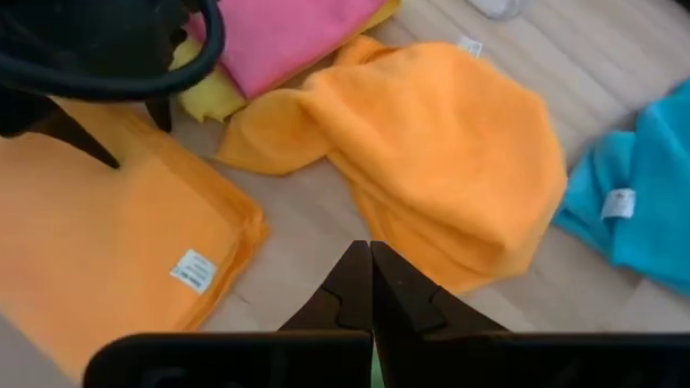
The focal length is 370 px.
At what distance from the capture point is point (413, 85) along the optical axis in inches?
10.49

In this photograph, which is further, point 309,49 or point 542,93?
point 542,93

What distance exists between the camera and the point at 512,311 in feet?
0.91

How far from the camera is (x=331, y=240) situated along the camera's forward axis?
27.5 cm

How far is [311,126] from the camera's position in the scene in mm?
264

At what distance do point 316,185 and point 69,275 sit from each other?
183 millimetres

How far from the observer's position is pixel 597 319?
0.28 meters

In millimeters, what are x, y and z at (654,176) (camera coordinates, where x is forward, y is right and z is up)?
(278, 235, 13)

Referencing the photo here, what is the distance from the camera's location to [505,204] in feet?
0.88

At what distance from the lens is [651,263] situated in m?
0.27

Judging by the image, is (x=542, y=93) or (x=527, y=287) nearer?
(x=527, y=287)

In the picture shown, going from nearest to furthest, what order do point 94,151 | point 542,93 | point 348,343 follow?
point 348,343, point 94,151, point 542,93

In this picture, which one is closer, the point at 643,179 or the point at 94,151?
the point at 94,151

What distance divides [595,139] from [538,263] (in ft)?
0.42

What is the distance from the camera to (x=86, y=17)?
15.6 cm

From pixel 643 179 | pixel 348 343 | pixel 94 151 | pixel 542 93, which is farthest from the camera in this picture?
pixel 542 93

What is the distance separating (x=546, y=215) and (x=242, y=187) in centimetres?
22.7

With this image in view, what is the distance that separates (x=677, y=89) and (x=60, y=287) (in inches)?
21.14

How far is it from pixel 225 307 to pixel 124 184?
11.7cm

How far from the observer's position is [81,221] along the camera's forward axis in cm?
25.8

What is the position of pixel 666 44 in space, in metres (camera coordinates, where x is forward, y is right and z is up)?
(0.355, 0.312, 0.145)

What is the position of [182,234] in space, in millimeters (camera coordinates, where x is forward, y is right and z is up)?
(263, -118, -29)

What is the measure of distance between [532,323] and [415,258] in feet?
0.34
